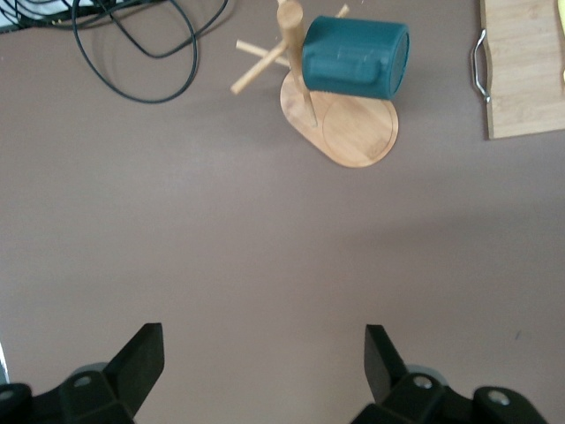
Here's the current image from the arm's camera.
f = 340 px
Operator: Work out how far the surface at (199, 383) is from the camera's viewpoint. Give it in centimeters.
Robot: About 69.3 cm
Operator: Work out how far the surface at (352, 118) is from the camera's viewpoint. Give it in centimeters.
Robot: About 58.9 cm
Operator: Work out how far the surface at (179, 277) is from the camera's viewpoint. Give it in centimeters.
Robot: About 66.7 cm
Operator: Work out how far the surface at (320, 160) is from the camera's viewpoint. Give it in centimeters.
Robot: About 61.3 cm
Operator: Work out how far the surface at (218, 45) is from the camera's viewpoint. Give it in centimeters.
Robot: About 60.3 cm
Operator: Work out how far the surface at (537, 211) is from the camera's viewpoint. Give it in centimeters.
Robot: About 59.0 cm
